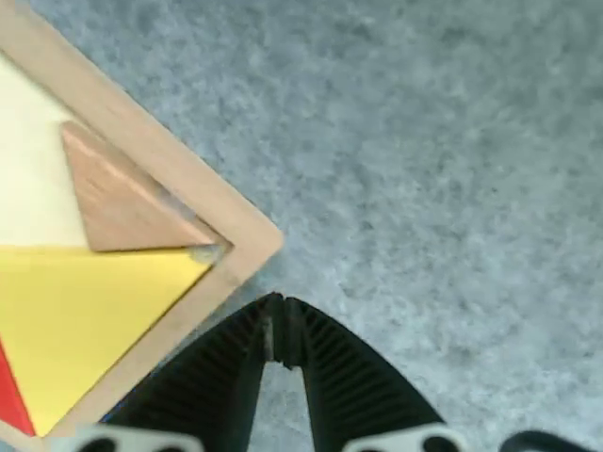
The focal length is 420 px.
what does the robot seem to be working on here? a shape puzzle in a tray
the depth at the brown triangle @ (123,193)? Report lengths in inches. A rough figure will do. roughly 4 in
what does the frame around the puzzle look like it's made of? light wood
I need to know which is nearer the camera, the surface at (125,349) or the surface at (412,25). the surface at (412,25)
Less than 6 in from the camera: is that where the surface at (496,171) is? Reply YES or NO. YES
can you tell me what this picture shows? a black gripper is over a mottled grey surface, next to the corner of a wooden-framed tray holding a brown triangle and yellow and red pieces.
